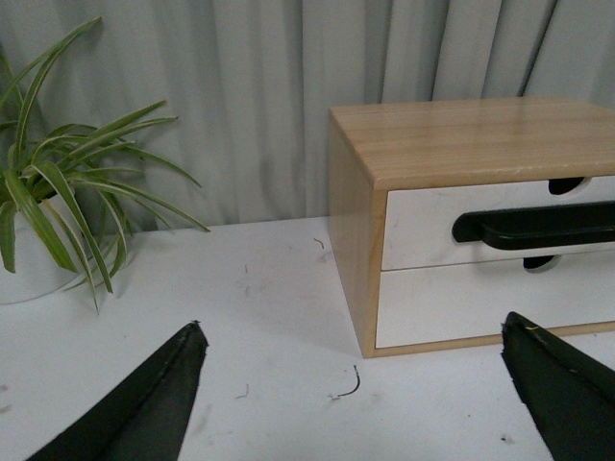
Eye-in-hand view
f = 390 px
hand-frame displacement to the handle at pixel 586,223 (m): right 0.223, down 0.079 and forward 0.200
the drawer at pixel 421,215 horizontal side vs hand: right
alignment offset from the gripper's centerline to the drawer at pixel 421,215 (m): right 0.086 and down 0.076
